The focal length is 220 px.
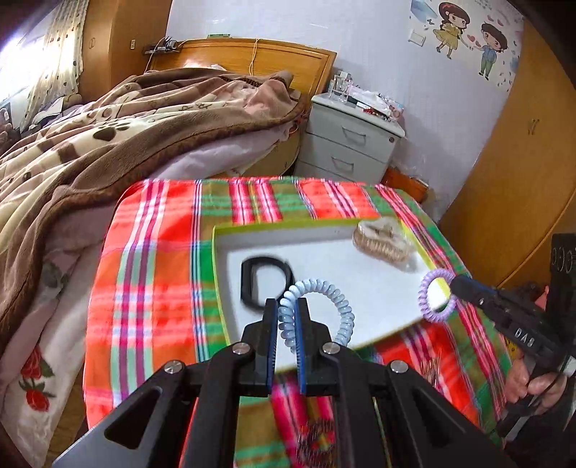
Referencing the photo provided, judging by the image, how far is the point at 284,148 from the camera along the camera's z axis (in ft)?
2.661

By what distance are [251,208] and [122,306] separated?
0.204 metres

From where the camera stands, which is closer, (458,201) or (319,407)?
(319,407)

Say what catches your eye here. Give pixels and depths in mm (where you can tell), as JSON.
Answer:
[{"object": "blue coil hair tie", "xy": [317, 306]}, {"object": "tray", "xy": [216, 274], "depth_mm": 187}]

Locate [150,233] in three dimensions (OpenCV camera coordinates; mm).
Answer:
(-159, -17, 227)

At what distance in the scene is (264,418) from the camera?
0.139 m

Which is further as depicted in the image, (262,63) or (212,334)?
(262,63)

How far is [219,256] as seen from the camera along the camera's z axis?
0.234 m

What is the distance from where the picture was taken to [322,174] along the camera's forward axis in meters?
0.951

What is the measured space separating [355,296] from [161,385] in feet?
0.722

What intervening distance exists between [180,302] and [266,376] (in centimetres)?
15.5

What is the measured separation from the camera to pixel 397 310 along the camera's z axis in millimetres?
236

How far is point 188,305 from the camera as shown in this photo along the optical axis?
191 millimetres

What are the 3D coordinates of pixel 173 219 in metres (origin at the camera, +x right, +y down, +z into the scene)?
(-0.138, -0.035, 0.249)

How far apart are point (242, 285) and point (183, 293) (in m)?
0.062

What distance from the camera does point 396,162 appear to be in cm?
102.2

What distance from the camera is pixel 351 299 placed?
9.23 inches

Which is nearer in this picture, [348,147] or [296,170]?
[348,147]
